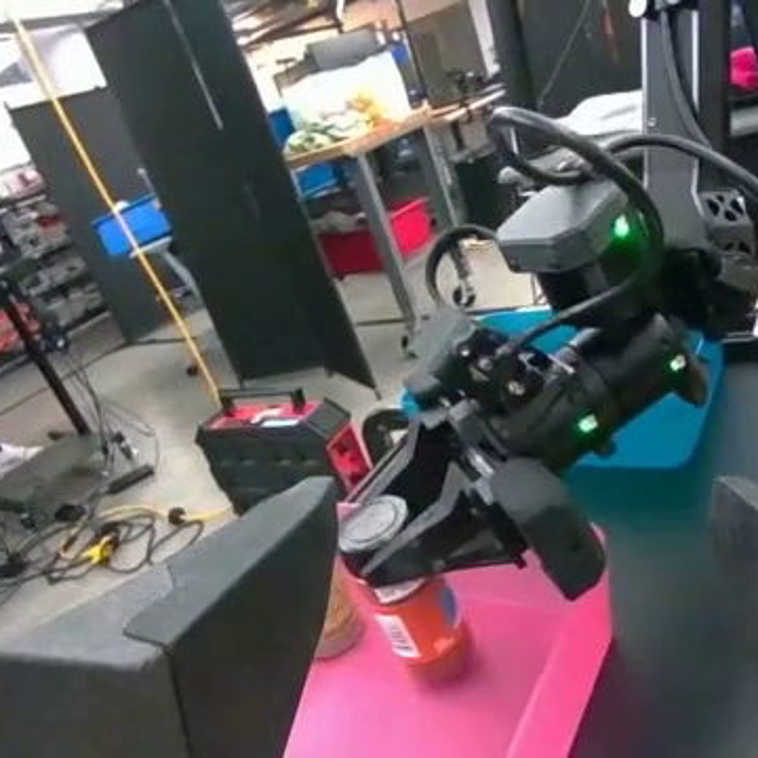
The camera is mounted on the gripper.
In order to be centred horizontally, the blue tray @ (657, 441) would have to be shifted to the left.
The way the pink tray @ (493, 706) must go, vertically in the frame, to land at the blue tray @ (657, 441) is up.
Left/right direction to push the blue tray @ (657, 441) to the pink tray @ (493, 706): left.
